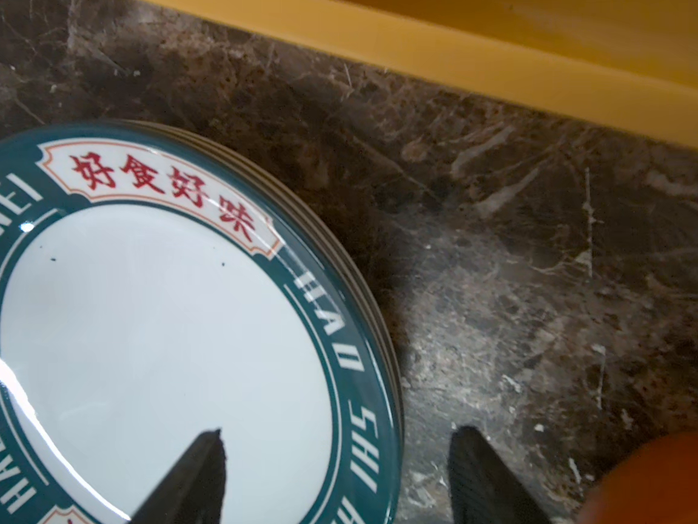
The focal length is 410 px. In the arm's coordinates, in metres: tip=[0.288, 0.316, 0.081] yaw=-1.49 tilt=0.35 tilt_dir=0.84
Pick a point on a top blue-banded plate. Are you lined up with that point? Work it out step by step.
Top blue-banded plate: pixel (130, 308)
Spot straight below the gripper: (360, 370)
Gap right in the picture ≈ -0.100 m
Gap up in the picture ≈ 0.000 m
Picture right, in the arm's axes = (cos(yaw), sin(yaw)) = (cos(-1.49), sin(-1.49)) = (0.081, -0.997)
Picture up, in the arm's axes = (-sin(yaw), cos(yaw)) = (0.997, 0.081)
Move = gap right · picture right + gap up · picture up = -0.100 · (0.081, -0.997) + 0.000 · (0.997, 0.081) = (-0.008, 0.100) m
Target = tip + move = (0.288, 0.316) + (-0.008, 0.100) = (0.280, 0.416) m
Distance to move = √((-0.008)² + 0.100²) = 0.100 m
Lined up (within 0.02 m)? 0.100 ≥ 0.02, so no
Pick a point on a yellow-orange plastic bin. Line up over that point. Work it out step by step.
Yellow-orange plastic bin: pixel (697, 2)
Spot straight below the gripper: (360, 370)
Gap right in the picture ≈ 0.088 m
Gap up in the picture ≈ 0.099 m
Picture right, in the arm's axes = (cos(yaw), sin(yaw)) = (cos(-1.49), sin(-1.49)) = (0.081, -0.997)
Picture up, in the arm's axes = (-sin(yaw), cos(yaw)) = (0.997, 0.081)
Move = gap right · picture right + gap up · picture up = 0.088 · (0.081, -0.997) + 0.099 · (0.997, 0.081) = (0.106, -0.080) m
Target = tip + move = (0.288, 0.316) + (0.106, -0.080) = (0.394, 0.236) m
Distance to move = √(0.106² + (-0.080)²) = 0.133 m
Lined up to begin with (within 0.02 m)? 0.133 ≥ 0.02, so no
